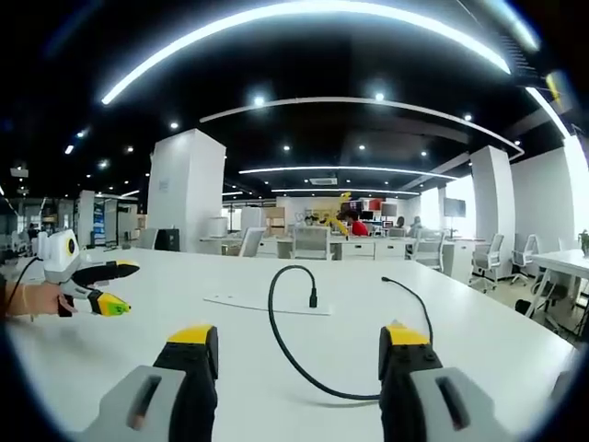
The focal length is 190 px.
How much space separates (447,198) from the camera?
2949 millimetres

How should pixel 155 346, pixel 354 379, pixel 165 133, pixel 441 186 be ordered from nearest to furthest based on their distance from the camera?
1. pixel 354 379
2. pixel 155 346
3. pixel 165 133
4. pixel 441 186

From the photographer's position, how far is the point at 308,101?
2.260 m

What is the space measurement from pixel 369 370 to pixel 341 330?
114mm

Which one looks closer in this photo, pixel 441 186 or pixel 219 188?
pixel 219 188

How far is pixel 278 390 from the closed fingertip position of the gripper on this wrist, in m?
0.126

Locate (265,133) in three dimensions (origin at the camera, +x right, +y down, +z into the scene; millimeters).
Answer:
(-662, -2101, 3684)

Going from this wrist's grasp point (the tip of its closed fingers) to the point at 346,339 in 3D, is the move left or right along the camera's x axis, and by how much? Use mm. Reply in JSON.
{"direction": "right", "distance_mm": 68}

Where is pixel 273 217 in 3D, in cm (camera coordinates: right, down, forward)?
(-38.7, -26.5, 323.6)

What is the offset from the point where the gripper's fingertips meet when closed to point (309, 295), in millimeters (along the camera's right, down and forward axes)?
(22, 103, 357)

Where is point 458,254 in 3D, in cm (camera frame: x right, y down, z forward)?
(225.7, 29.2, 201.1)

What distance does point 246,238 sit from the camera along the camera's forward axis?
5.110ft

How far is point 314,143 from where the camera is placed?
4.113 m

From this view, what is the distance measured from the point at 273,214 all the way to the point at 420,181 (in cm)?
498.6

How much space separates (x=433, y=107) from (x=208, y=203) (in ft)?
13.643

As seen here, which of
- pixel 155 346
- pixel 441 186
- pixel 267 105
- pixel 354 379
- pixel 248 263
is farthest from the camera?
pixel 441 186

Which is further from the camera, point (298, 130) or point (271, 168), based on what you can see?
point (271, 168)

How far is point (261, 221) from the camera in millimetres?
2550

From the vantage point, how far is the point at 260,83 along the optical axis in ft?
6.819

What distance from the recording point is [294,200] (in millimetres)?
5912

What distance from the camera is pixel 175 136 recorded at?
2545mm

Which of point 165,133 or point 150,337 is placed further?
point 165,133

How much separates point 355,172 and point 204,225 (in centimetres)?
438.7

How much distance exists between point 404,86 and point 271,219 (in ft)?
9.892

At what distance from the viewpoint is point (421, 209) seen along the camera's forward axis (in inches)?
216.63

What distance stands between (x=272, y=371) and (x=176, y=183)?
3174mm

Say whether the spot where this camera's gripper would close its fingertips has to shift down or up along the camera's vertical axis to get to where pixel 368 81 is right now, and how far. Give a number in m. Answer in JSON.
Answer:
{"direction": "up", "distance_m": 2.130}
